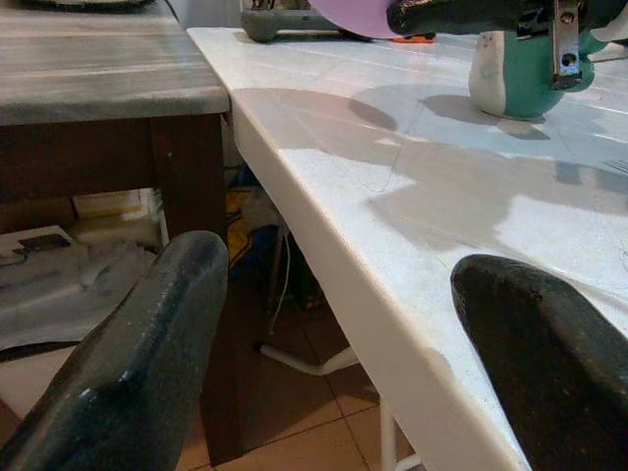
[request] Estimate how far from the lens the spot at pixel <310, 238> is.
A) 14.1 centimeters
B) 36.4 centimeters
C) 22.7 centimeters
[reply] C)
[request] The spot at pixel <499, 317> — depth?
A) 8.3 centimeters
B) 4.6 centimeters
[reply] A)
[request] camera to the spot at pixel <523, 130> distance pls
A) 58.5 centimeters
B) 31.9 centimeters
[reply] B)
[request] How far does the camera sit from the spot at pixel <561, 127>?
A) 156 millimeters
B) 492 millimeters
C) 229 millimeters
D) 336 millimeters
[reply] D)
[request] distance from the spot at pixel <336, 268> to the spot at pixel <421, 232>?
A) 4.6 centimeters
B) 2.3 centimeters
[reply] A)
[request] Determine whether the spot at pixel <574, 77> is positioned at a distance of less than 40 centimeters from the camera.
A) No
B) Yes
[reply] B)
